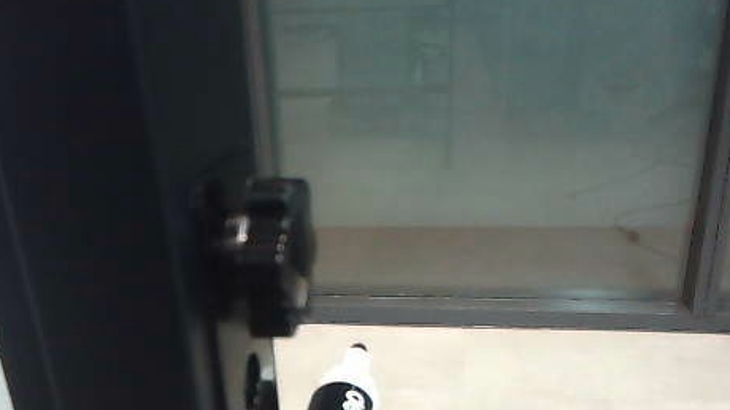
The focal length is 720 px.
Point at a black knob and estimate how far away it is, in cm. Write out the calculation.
Location: (267, 240)
Endpoints: (267, 178), (267, 336)
Size in the image = 336 − 178 = 158 px
True size ≈ 2.2 cm
Depth = focal length × true size ÷ size in the image = 720 × 2.2 ÷ 158 = 10.0 cm
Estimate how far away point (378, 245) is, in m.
1.84
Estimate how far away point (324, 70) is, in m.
1.67
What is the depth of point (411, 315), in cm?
185.8
